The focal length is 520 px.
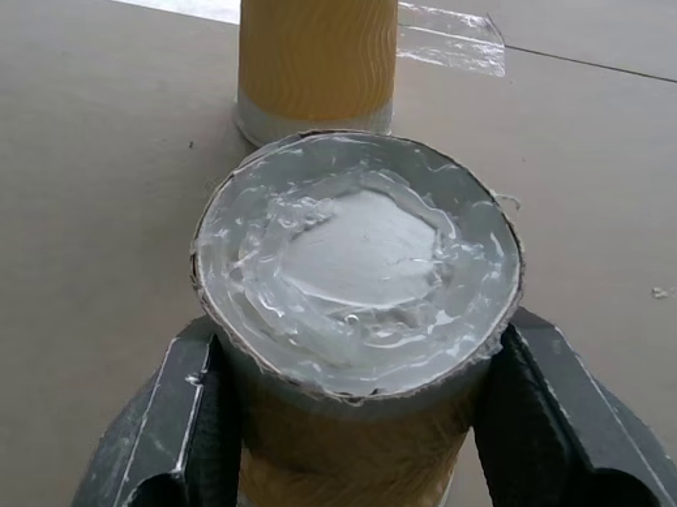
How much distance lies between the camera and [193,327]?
0.08m

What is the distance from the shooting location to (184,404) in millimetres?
64

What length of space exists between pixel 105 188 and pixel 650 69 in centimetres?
28.6

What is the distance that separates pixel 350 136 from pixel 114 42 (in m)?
0.23

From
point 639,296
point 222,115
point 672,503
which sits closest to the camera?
point 672,503

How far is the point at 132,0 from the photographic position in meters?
0.30

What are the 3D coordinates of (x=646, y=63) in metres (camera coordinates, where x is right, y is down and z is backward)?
(0.169, -0.105, -0.294)

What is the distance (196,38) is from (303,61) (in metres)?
0.12

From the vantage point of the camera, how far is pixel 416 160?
9.3 cm

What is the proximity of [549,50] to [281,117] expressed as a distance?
0.18 meters

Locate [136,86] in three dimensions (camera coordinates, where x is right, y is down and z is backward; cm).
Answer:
(-9.8, -8.1, -24.2)

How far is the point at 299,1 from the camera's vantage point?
0.17m

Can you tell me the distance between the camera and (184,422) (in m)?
0.06

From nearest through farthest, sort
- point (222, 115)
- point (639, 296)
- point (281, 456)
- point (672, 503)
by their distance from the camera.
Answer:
point (672, 503), point (281, 456), point (639, 296), point (222, 115)

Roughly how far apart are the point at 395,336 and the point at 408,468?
2.8cm

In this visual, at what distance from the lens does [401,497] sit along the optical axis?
0.09m

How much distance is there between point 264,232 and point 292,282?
1.1 centimetres

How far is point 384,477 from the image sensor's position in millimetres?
86

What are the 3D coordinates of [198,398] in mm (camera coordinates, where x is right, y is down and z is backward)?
(-18, 19, -65)

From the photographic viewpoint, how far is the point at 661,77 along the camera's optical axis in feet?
0.94

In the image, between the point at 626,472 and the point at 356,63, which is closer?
the point at 626,472

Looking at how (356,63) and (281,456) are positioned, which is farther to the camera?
(356,63)

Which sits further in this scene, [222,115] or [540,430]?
[222,115]
